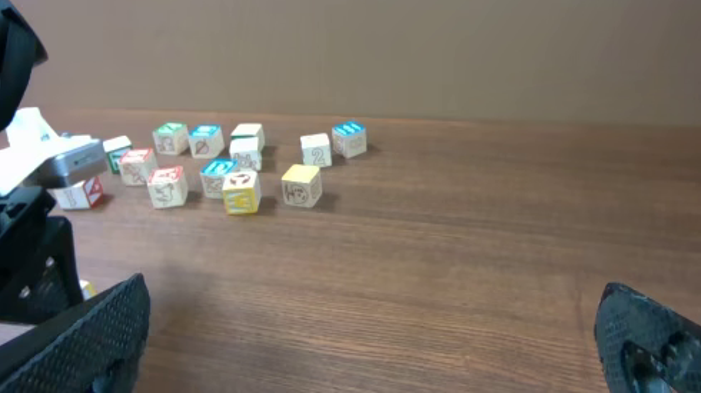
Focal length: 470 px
Q1. In this image, would the white wooden cube at (166, 179) be right or left of the cat cube at (302, 187)?
(A) right
(B) left
A1. B

Q2. Is the cat cube at (302, 187) narrow enough to be grasped by fingers that can open only to 6 cm?
(A) No
(B) Yes
A2. B

Q3. Does the white wooden cube at (166, 179) measure narrower than 8.4 cm?
(A) No
(B) Yes
A3. B

